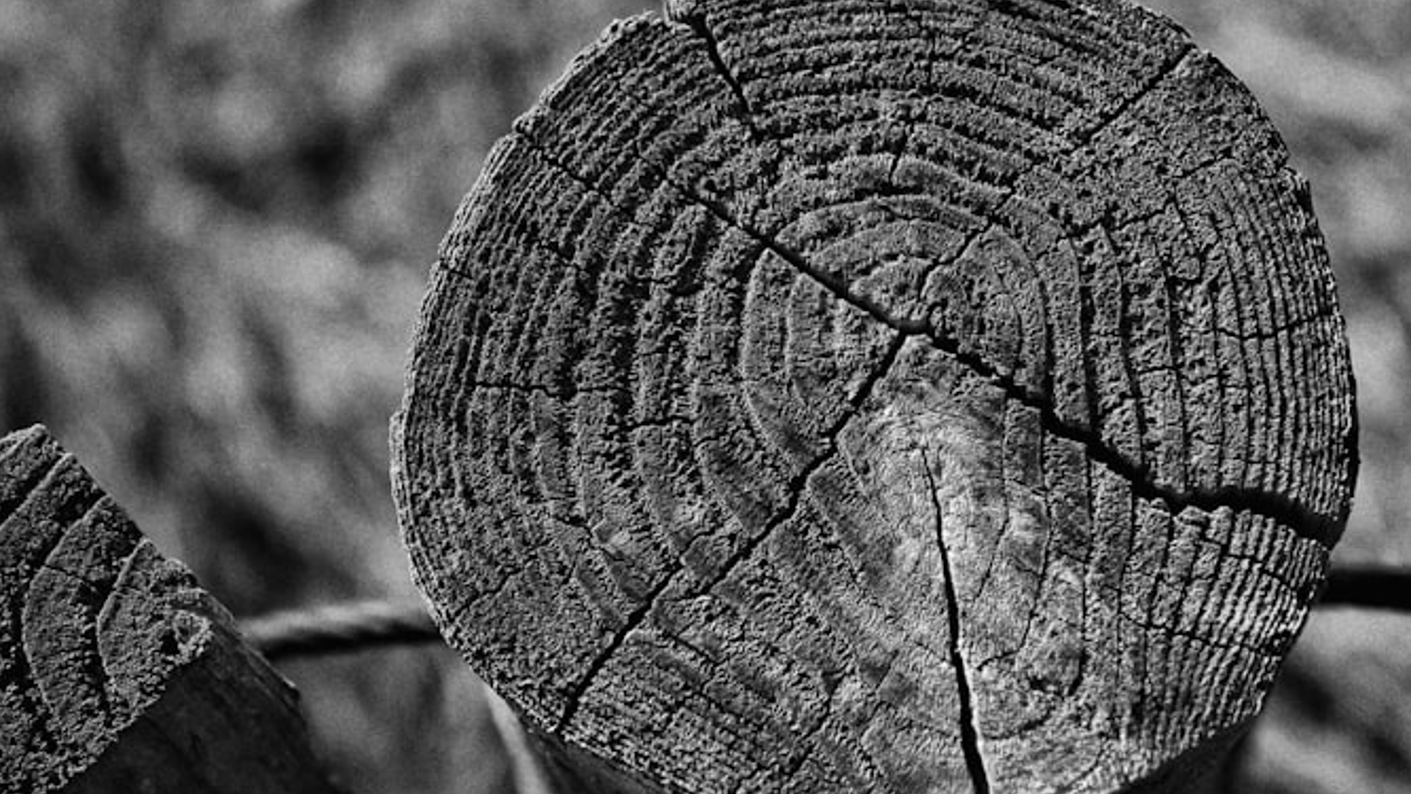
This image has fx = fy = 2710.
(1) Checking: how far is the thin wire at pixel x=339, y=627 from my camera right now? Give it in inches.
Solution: 13.1
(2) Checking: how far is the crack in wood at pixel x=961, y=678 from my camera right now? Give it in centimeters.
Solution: 26.2
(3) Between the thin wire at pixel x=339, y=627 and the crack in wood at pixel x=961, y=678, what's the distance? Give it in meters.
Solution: 0.104
